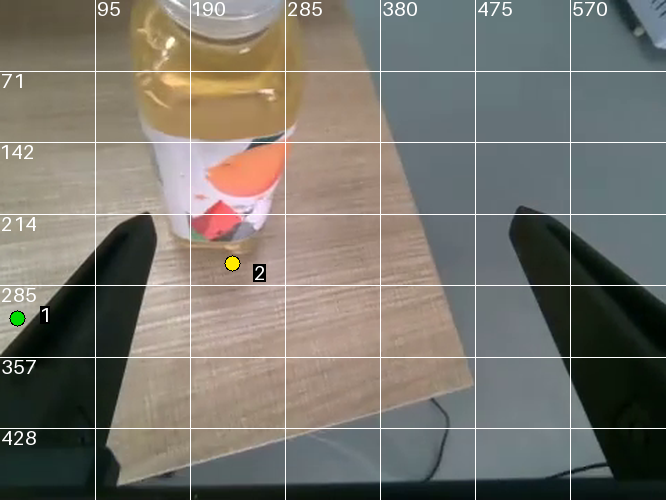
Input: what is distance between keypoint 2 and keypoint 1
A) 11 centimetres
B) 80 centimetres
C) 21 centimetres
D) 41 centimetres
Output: A
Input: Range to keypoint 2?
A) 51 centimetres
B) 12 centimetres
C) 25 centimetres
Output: C
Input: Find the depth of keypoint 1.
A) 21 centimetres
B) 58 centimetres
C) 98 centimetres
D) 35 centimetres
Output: A
